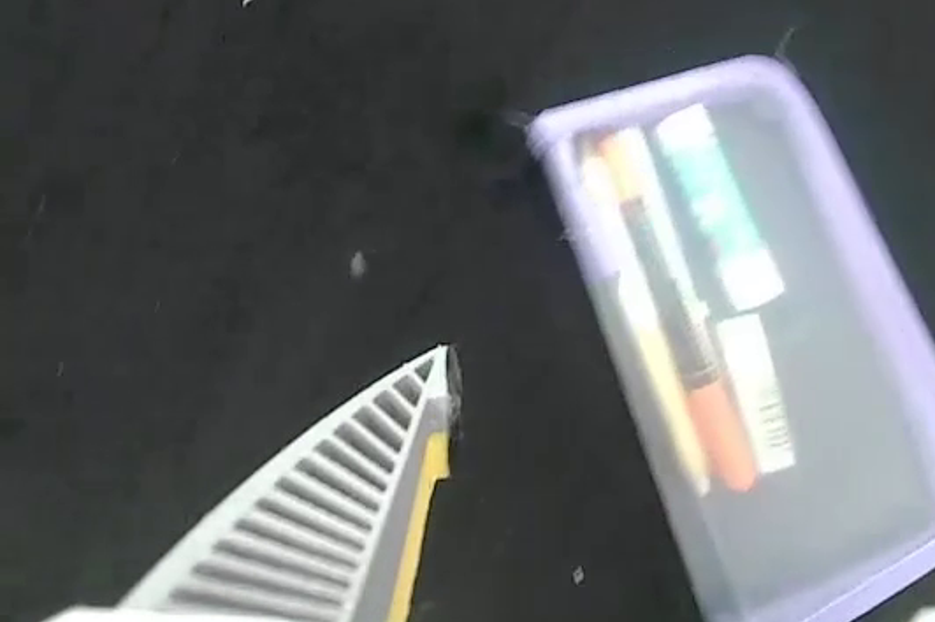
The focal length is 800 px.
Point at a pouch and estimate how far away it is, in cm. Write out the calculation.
Pixel: (825, 408)
Edges: (677, 76), (871, 609)
Apparent size = sqrt((871 - 677)^2 + (609 - 76)^2) = 567 px
Physical size ≈ 22.8 cm
Depth = focal length * physical size / apparent size = 800 * 22.8 / 567 = 32.2 cm
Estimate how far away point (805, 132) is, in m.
0.35
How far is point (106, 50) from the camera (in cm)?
29.2
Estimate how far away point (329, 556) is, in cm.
8.9
